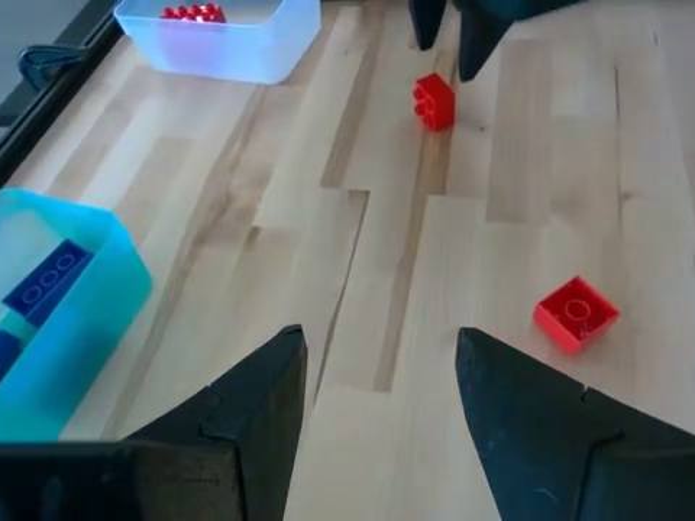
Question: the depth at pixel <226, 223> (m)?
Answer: 0.372 meters or so.

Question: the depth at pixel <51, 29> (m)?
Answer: 2.464 meters or so.

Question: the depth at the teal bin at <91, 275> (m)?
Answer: 0.283 meters or so.

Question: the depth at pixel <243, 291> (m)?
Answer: 0.334 meters or so.

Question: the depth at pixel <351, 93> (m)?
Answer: 0.434 meters or so.

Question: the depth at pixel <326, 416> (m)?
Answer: 0.276 meters or so.

